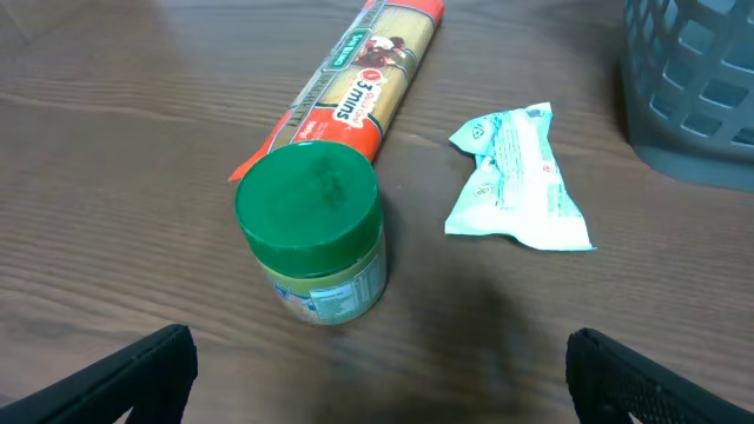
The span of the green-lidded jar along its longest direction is 97 mm.
